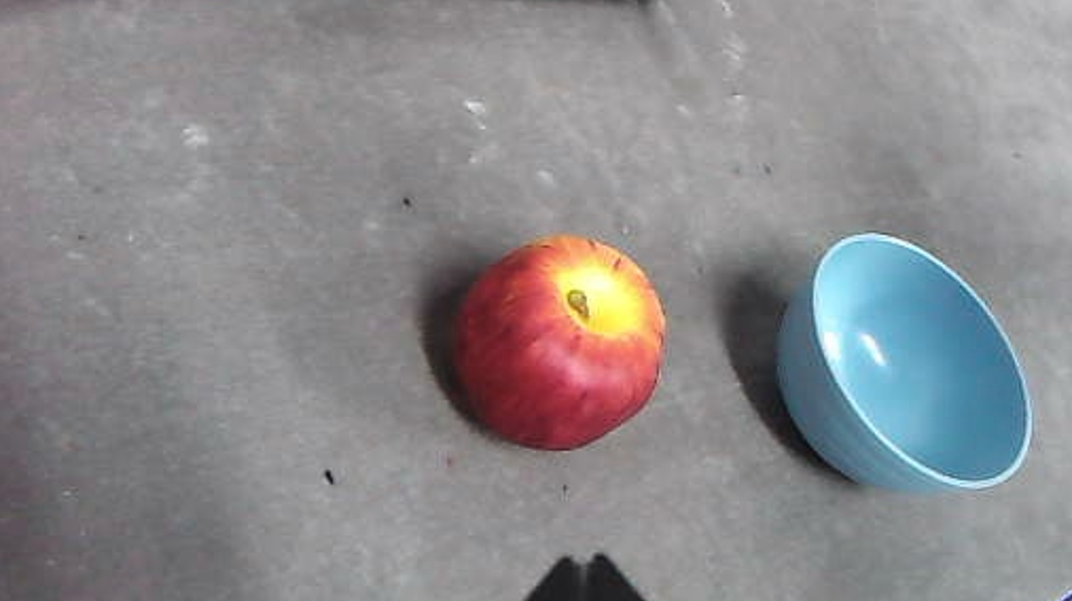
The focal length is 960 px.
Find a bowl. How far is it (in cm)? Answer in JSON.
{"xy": [905, 360], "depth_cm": 47.3}
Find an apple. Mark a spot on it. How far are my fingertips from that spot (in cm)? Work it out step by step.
Where the fingertips would meet: pixel (593, 580), depth ~ 12.3 cm
Apple: pixel (558, 345), depth ~ 31.6 cm
Forward = object depth - fingertip depth = 31.6 - 12.3 = 19.3 cm
Right of the fingertips ~ -1.0 cm
Down from the fingertips ~ -3.1 cm
Straight-line distance = sqrt(forward**2 + right**2 + down**2) = sqrt(19.3**2 + (-1.0)**2 + (-3.1)**2) = 19.6 cm
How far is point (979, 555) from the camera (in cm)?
45.9
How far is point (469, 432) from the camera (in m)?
0.352
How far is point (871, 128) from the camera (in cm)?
59.3
